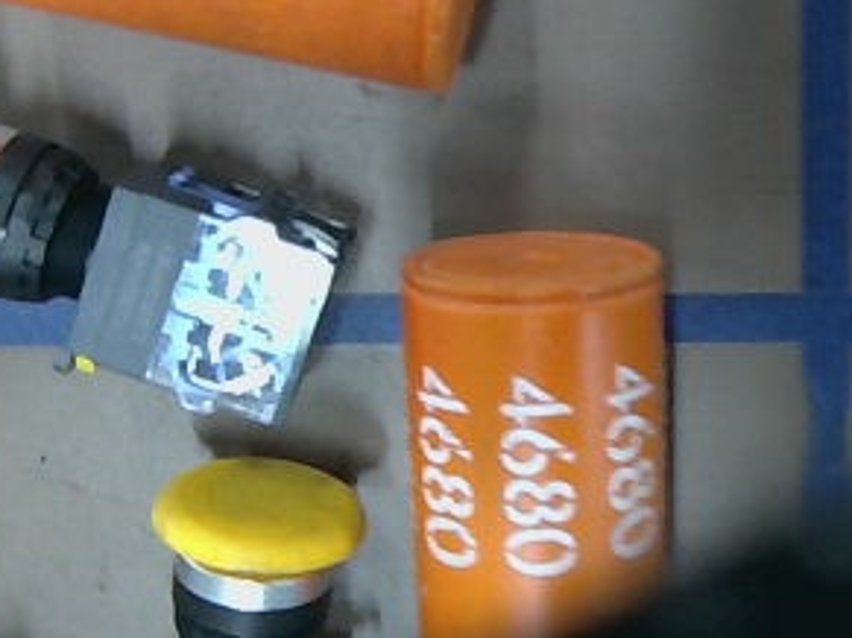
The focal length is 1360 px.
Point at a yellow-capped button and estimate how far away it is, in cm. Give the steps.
Position in the image: (235, 513)
Edges: (153, 516), (364, 516)
Span in the image = 364 - 153 = 211 px
Physical span ≈ 3.8 cm
Distance from the camera = focal length × physical span / span in the image = 1360 × 3.8 / 211 = 24.5 cm
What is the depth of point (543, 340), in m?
0.22
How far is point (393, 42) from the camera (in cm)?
21.3
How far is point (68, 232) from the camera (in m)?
0.23
